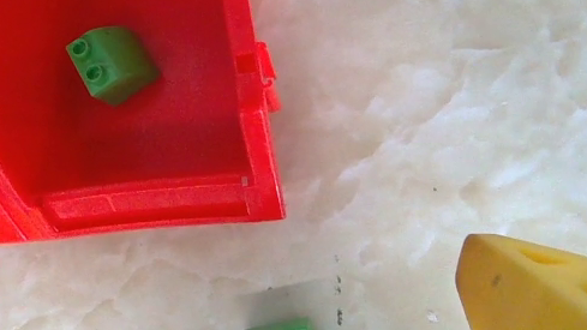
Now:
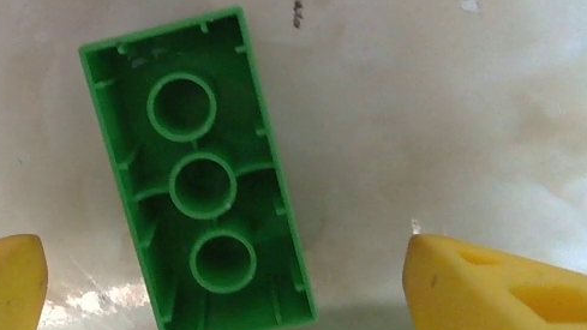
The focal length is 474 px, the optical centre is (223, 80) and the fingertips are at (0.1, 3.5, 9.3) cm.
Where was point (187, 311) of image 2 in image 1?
out of view
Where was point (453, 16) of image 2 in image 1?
[423, 323]
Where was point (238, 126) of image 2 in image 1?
out of view
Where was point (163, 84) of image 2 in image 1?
out of view
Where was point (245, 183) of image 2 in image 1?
out of view
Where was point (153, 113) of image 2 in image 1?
out of view
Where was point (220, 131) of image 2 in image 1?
out of view
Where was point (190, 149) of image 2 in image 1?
out of view
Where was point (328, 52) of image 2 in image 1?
out of view
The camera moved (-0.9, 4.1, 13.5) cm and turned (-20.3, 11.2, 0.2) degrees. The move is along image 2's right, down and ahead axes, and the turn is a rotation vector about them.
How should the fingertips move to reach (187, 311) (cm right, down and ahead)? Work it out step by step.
Same point in image 1: out of view, so can't triangulate
Depth by eye ≈ 10.0 cm
Right of the camera = (x - centre x) × depth / focal length = (187 - 223) × 10.0 / 474 = -0.8 cm
Down from the camera = (y - centre y) × depth / focal length = (311 - 80) × 10.0 / 474 = 4.9 cm
Offset = (right, down, depth) - fingertips = (-0.8, 4.9, 10.0) - (0.1, 3.5, 9.3) = (-0.9, 1.4, 0.7) cm
Between the fingers? maybe
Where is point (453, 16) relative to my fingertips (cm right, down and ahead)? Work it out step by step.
Same point in image 1: (423, 323)
Lens distortion: small
With the camera's turn undone = (423, 323) rotated by (20.3, -11.2, -0.2) degrees = (307, 129)
Parallax in x = 307 - 453 = -146 px
Pixels from centre = 307 - 223 = 84 px
Depth = (focal length × move right - pixels from centre × move ahead) / parallax = (474 × (-0.9) - 84 × 13.5) / (-146) = (-426.6 - 1134) / (-146) = -1560.6 / (-146) = 10.7 cm
Right of the camera = (x - centre x) × depth / focal length = (453 - 223) × 10.7 / 474 = 5.2 cm
Down from the camera = (y - centre y) × depth / focal length = (16 - 80) × 10.7 / 474 = -1.4 cm
Offset = (right, down, depth) - fingertips = (5.2, -1.4, 10.7) - (0.1, 3.5, 9.3) = (5.1, -4.9, 1.4) cm
Between the fingers? no
